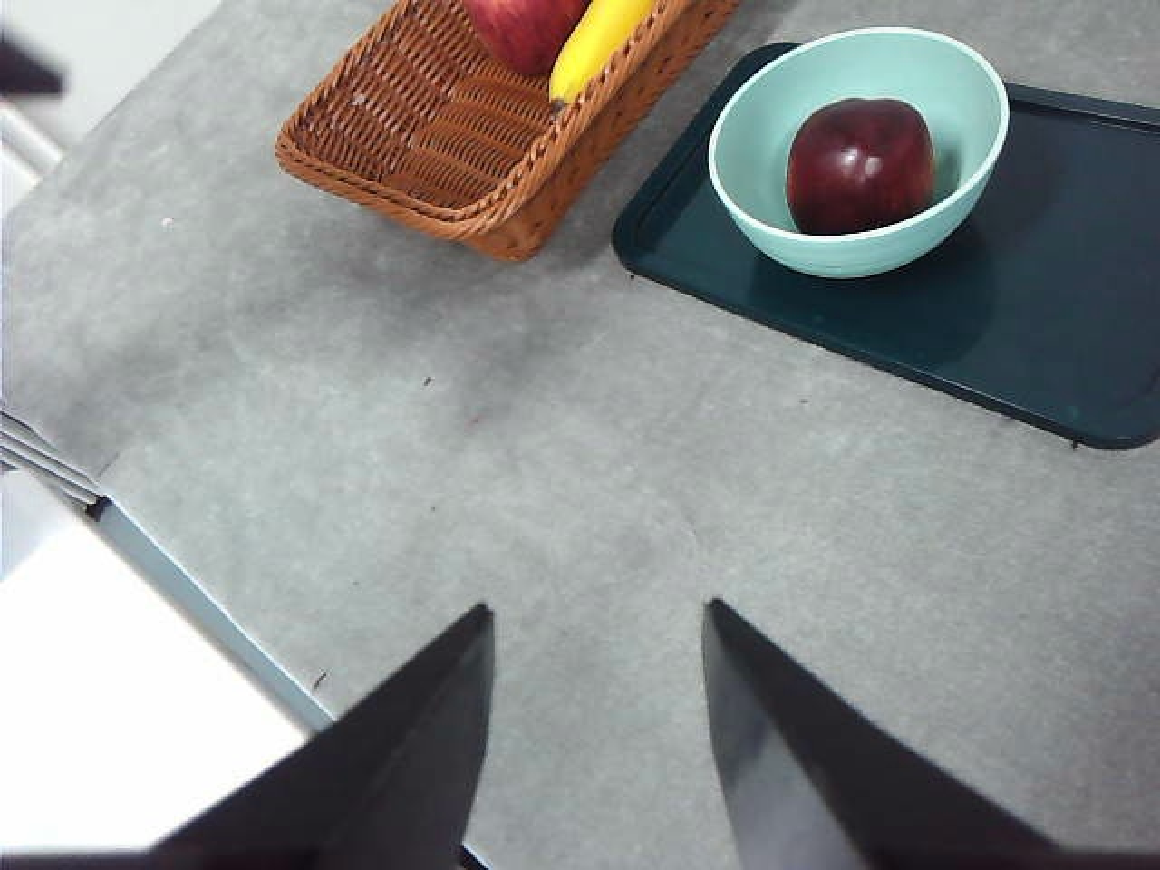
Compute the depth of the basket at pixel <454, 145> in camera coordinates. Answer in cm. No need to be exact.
about 51 centimeters
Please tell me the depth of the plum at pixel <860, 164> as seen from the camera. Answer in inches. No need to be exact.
about 13 inches
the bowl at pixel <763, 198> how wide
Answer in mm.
about 119 millimeters
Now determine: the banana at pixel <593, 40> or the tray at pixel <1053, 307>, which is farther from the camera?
the banana
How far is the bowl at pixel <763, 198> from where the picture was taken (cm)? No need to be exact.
about 39 centimeters
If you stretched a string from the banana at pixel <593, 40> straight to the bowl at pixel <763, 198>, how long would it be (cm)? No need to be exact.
about 14 centimeters
